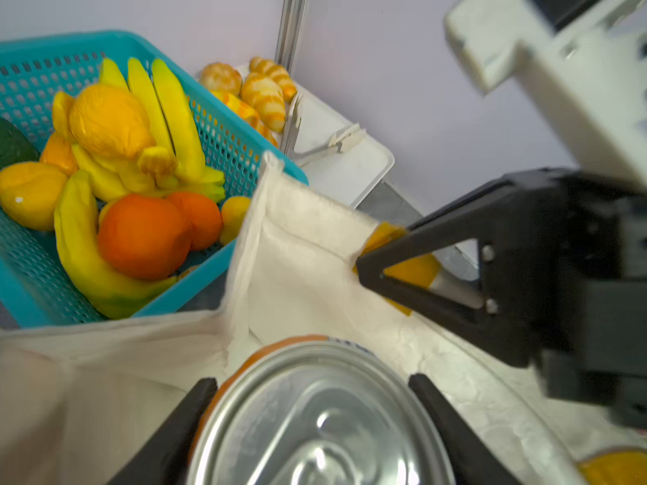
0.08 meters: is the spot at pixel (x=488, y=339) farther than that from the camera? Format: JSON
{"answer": true}
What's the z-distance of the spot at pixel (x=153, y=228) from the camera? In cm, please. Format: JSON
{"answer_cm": 22.9}
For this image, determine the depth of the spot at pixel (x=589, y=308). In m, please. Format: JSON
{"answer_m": 0.084}
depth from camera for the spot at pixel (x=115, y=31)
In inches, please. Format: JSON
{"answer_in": 13.7}
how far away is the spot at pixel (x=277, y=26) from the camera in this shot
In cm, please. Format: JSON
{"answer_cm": 57.5}
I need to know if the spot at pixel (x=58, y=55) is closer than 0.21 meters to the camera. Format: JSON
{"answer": false}
